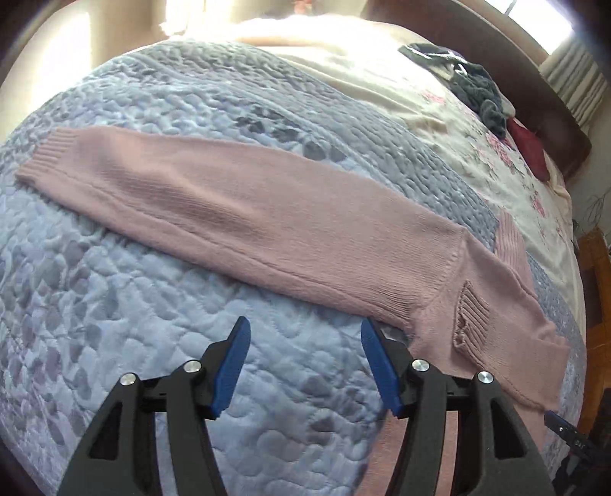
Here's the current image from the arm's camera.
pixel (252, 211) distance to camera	17.8 centimetres
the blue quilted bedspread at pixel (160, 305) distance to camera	13.0 centimetres
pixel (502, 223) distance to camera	33.2 centimetres
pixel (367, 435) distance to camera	14.4 centimetres
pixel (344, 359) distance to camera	15.9 centimetres
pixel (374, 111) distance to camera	32.0 centimetres
